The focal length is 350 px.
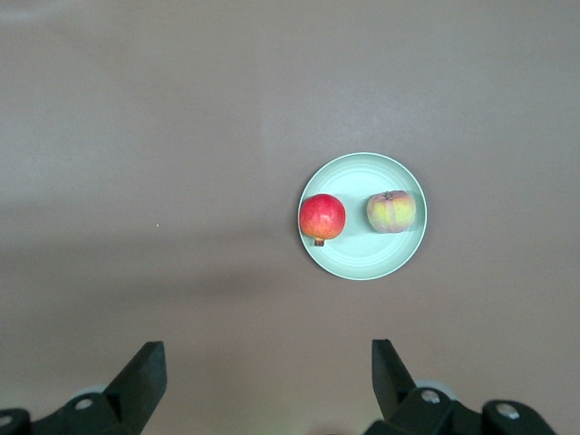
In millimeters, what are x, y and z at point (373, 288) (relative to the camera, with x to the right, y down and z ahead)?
(153, 131, 657)

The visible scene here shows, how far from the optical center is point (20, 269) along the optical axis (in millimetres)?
666

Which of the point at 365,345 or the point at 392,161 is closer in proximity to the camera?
the point at 392,161

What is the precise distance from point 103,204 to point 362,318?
529 mm

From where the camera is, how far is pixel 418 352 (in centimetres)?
67.0

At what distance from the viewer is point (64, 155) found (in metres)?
0.64

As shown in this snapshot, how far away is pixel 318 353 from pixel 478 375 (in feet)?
1.03

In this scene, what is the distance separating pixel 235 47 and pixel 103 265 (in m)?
0.47

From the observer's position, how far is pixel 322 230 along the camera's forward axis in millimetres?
566

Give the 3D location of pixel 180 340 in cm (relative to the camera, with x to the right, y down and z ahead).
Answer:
(-21.7, 23.6, 68.0)

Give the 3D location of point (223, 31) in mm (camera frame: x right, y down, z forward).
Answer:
(-119, -325, 603)

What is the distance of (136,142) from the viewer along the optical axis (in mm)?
632

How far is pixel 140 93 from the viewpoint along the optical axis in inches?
24.45

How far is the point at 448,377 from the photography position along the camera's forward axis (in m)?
0.68

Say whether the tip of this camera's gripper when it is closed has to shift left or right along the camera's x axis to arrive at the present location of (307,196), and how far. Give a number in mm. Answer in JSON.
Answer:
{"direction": "right", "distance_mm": 38}

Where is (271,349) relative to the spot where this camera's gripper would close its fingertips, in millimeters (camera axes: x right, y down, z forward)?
(-29, 193, 513)

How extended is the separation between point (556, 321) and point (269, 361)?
55.0cm

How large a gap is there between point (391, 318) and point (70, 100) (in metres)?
0.71

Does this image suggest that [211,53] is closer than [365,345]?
Yes

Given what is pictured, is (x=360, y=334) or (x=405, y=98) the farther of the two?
(x=360, y=334)

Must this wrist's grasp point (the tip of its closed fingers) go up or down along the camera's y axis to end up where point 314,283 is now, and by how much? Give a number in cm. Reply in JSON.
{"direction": "down", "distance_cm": 6.1}

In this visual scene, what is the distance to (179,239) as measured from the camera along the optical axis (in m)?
0.65

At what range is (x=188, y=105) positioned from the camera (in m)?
0.62

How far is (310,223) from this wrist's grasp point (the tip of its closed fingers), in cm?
41.1

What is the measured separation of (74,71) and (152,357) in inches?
26.29
